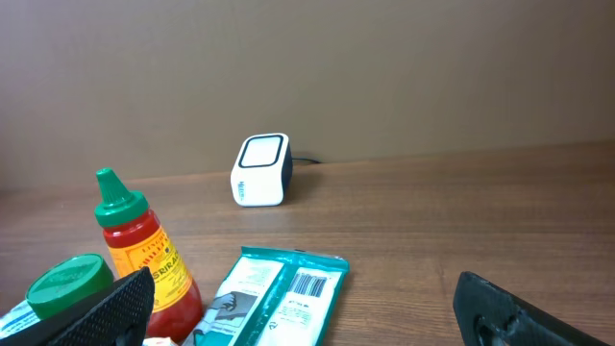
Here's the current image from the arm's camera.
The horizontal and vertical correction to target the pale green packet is 0.03 m to the left and 0.17 m down.
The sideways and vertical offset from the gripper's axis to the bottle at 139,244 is 0.14 m to the left and 0.09 m down.
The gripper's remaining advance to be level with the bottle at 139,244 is 0.14 m.
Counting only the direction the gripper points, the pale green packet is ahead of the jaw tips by 0.15 m.
